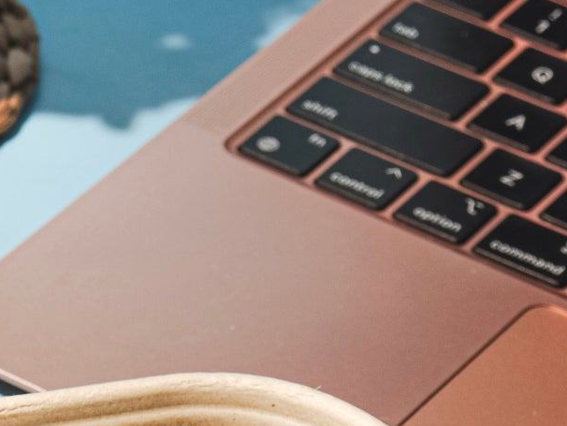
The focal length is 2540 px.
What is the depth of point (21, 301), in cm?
56.9
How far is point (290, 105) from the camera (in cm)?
60.7
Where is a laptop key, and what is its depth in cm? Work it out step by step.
Pixel: (385, 126)
Edge pixels: (300, 96), (473, 156)
Apparent size = √((473 − 300)² + (156 − 96)²) = 183 px
True size ≈ 4.3 cm
Distance = focal length × true size ÷ apparent size = 2540 × 4.3 ÷ 183 = 59.7 cm
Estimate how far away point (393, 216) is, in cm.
57.8
